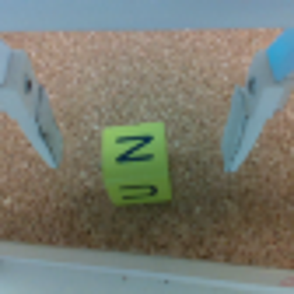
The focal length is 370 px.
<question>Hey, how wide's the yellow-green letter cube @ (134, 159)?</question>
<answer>~0.034 m</answer>
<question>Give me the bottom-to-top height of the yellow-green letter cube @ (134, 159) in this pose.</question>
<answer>~0.034 m</answer>
